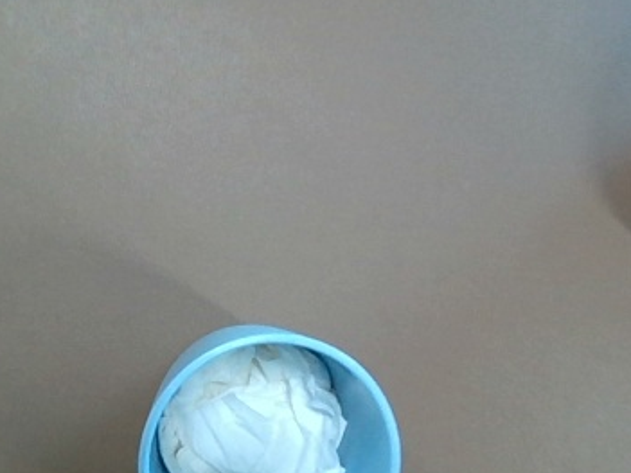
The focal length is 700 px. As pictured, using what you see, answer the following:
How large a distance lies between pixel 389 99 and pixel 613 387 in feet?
0.579

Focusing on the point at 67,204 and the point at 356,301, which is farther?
the point at 356,301

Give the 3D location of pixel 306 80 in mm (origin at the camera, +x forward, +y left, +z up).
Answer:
(316, 5, 69)

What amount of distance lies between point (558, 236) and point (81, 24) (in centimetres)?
23.7

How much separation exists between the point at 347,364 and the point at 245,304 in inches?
3.82

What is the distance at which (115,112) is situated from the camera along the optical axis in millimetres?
298

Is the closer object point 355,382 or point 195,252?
point 355,382

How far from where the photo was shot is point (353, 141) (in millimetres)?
320

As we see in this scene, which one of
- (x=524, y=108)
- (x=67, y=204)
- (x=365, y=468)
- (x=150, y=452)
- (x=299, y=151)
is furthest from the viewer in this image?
(x=524, y=108)

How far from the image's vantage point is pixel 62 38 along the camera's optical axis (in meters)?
0.293

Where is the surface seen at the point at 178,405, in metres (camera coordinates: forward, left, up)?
(0.232, 0.047, -0.058)

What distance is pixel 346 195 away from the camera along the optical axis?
0.319 meters

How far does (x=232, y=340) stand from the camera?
0.223m

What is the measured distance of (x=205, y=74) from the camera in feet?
1.005

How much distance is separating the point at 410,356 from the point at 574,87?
0.149 m

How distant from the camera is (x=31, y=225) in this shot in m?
0.289

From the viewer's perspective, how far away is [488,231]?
0.333m

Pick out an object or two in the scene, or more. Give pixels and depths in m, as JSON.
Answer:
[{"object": "white paper wad", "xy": [254, 428], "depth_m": 0.235}]
